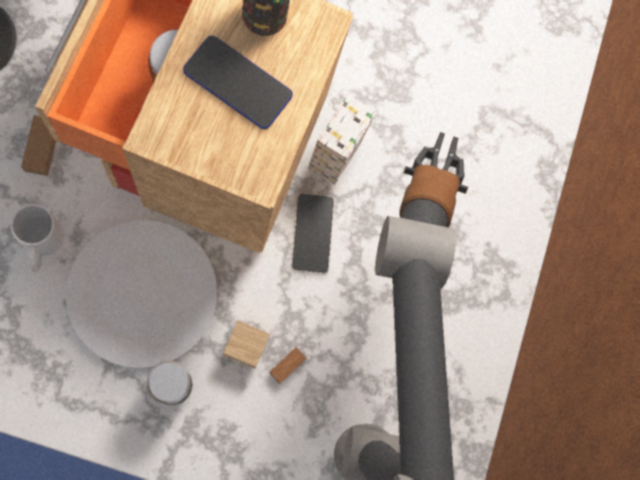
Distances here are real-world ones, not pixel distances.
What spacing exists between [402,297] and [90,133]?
507mm

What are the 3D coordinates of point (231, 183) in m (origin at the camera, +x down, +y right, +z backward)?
(-0.077, -0.121, -1.204)

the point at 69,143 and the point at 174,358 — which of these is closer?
the point at 69,143

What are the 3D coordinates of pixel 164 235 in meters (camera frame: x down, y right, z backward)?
(-0.008, -0.264, -1.492)

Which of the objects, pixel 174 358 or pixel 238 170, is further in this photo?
pixel 174 358

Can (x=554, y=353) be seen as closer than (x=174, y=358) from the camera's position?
Yes

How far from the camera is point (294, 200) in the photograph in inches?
60.77

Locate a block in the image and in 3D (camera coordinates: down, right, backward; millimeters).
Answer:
(246, 344), at (169, -119, -1425)

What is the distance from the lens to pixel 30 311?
1455mm

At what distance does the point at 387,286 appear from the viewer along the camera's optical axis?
1.530m

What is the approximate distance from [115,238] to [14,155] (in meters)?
0.229

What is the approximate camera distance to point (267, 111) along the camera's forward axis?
4.009 feet

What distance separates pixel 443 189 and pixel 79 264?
0.650 metres

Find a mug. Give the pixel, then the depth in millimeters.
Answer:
[35,230], 1479 millimeters

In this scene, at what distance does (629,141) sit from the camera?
4.397ft

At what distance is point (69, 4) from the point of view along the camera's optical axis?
1.572 meters

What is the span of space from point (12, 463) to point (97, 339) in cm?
97.7

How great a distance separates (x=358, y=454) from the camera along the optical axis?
1.333 m

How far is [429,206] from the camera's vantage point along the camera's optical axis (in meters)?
1.134
